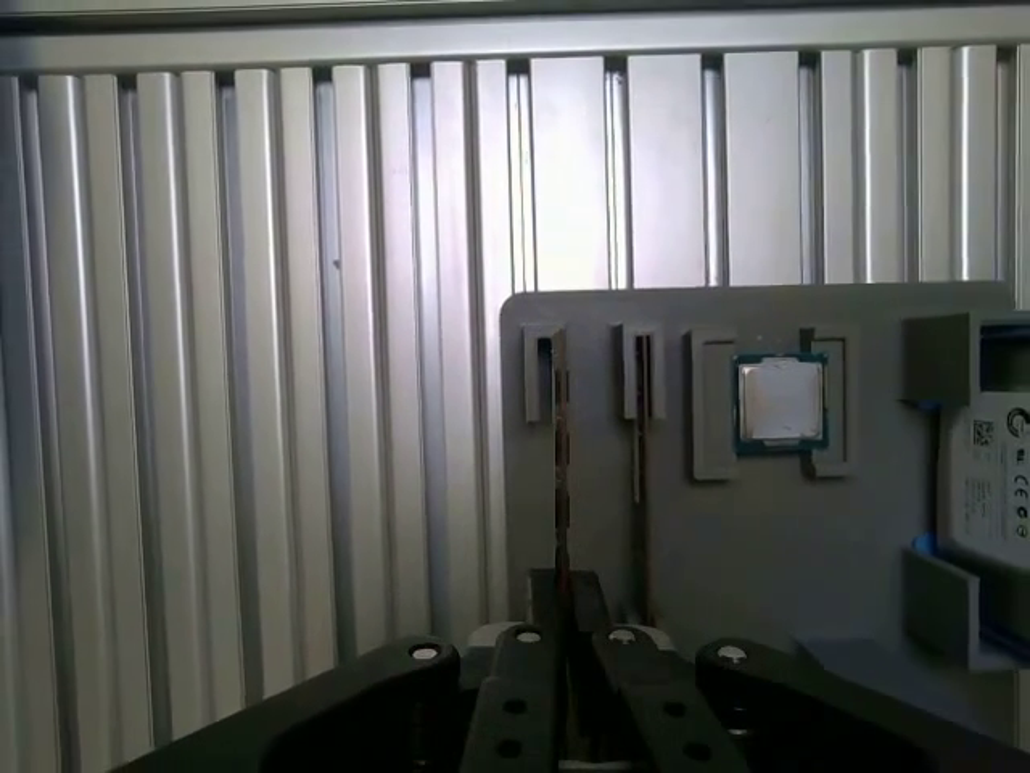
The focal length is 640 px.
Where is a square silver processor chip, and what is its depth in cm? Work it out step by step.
Location: (781, 387)
Edge pixels: (780, 358), (780, 443)
Apparent size = 443 - 358 = 85 px
True size ≈ 3.2 cm
Depth = focal length · true size / apparent size = 640 · 3.2 / 85 = 24.1 cm
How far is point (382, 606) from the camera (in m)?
0.262
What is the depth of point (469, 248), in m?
0.257
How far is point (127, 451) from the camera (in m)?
0.260
